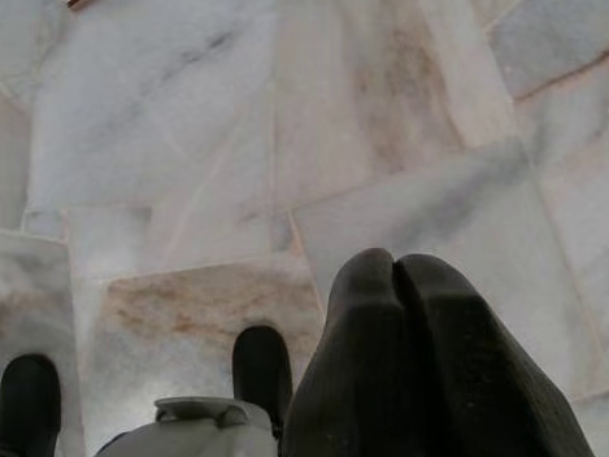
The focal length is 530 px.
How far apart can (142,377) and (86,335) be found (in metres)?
0.09

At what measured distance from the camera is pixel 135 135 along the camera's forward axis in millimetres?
692

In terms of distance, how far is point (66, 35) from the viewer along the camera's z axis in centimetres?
70.6

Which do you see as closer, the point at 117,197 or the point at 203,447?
the point at 203,447

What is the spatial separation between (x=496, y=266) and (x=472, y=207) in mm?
83

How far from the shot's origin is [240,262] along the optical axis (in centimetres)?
67.4

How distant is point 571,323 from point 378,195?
0.30 m

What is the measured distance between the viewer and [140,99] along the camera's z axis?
0.70 meters

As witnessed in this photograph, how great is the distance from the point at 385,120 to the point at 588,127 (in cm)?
26.6

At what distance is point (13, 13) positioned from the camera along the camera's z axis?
0.71m

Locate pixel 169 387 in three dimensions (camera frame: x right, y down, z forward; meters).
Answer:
(-0.169, 0.199, 0.660)

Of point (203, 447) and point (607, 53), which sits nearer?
point (203, 447)

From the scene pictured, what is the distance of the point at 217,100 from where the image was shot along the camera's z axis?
2.278ft

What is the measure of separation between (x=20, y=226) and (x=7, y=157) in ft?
0.30

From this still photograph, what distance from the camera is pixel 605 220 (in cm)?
67.1

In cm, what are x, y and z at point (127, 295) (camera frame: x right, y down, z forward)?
(-22.3, 8.5, 67.2)

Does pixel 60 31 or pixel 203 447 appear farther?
pixel 60 31

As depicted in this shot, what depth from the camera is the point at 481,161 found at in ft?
2.24

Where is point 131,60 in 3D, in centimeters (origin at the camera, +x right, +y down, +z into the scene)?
(-22.5, -21.9, 70.1)

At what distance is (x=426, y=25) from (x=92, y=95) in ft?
1.47

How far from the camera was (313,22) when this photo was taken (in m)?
0.71
